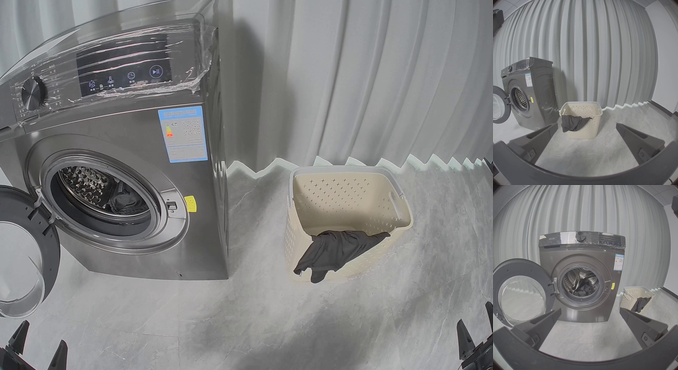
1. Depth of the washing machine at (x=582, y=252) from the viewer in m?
0.369 metres
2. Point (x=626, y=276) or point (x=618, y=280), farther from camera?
point (x=626, y=276)
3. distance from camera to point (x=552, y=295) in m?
0.420 metres
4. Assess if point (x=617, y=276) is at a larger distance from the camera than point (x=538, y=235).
no
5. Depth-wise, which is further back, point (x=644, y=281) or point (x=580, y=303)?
point (x=644, y=281)
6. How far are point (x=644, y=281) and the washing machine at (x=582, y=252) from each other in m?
1.459 metres
